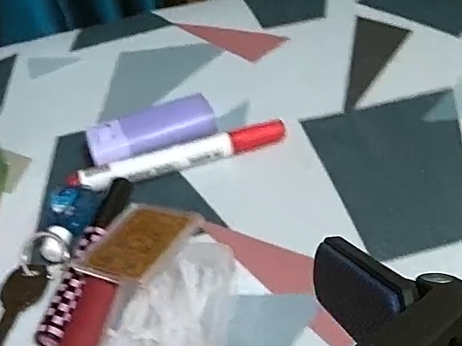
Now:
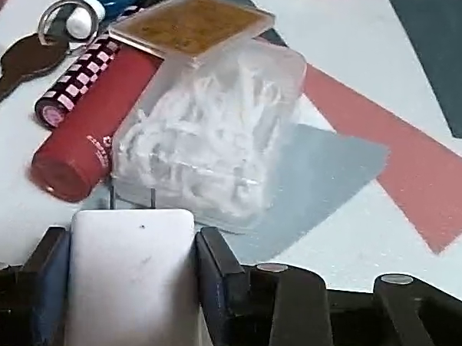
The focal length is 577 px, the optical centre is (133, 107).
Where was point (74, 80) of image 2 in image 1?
[57, 311]
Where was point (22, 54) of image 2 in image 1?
[15, 288]
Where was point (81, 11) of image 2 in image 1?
[51, 240]
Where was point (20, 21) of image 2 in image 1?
[6, 257]
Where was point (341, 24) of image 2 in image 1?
[268, 182]
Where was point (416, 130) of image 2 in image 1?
hidden
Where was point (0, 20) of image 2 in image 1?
out of view
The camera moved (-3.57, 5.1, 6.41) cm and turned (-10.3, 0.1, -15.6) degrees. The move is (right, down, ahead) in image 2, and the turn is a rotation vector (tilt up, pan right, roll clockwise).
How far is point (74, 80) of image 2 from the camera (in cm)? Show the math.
Match in image 1: (57, 311)
Lens distortion: too large to triangulate
Depth by eye ≈ 23.6 cm
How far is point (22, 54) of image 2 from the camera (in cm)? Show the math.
Match in image 1: (15, 288)
Lens distortion: too large to triangulate
Depth by eye ≈ 27.4 cm
